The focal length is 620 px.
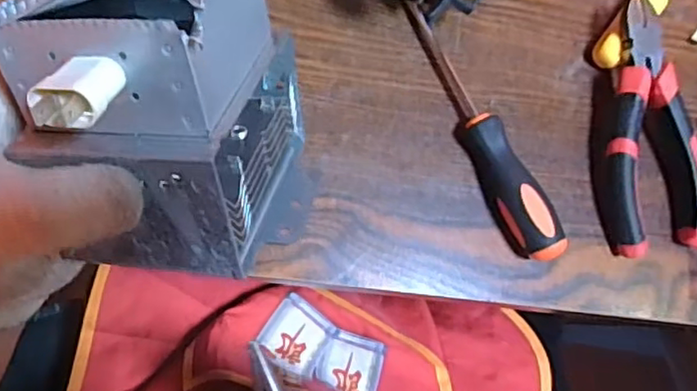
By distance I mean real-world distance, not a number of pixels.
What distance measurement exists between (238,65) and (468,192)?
229 mm

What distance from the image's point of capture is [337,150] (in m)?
0.400

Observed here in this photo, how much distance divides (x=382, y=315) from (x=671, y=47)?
13.17 inches

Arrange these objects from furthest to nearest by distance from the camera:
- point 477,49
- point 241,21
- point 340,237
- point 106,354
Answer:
1. point 106,354
2. point 477,49
3. point 340,237
4. point 241,21

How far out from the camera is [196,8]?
0.610 ft

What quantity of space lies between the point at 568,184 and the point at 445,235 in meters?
0.088

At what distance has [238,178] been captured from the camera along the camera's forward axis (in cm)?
22.0

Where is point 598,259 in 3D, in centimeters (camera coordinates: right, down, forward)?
(15.4, 4.2, 41.9)

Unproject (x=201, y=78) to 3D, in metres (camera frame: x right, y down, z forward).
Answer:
(-0.046, -0.036, 0.190)

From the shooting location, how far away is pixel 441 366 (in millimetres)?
615

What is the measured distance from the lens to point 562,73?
17.29 inches

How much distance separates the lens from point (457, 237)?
1.333ft

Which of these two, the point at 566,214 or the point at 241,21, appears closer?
the point at 241,21

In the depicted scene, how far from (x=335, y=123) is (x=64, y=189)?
0.230 metres

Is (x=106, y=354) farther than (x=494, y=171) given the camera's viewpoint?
Yes

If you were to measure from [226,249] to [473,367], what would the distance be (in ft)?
1.609

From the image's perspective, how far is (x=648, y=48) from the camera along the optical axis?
1.381ft

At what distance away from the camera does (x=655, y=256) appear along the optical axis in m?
0.428

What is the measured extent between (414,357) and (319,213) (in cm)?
28.2

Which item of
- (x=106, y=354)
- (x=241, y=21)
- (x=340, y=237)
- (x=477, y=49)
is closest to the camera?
(x=241, y=21)

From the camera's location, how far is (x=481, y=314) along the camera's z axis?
695 millimetres

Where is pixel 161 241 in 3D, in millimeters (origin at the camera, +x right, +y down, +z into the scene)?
(-69, 17, 221)

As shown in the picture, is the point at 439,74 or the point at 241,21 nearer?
the point at 241,21
